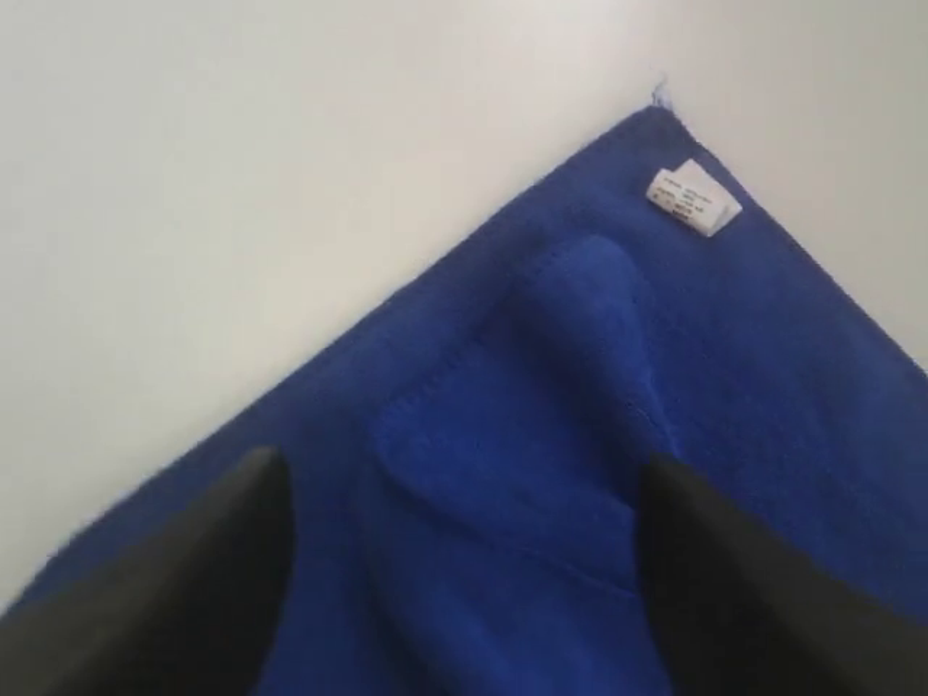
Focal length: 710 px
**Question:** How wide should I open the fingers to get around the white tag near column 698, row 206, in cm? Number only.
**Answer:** 1.4

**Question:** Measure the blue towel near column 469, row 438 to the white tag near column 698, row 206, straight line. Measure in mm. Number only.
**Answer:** 112

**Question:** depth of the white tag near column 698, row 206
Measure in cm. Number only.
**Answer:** 24.8

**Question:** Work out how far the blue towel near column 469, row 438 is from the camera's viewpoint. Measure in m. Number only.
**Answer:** 0.230

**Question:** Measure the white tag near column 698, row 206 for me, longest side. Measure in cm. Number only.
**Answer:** 2.6

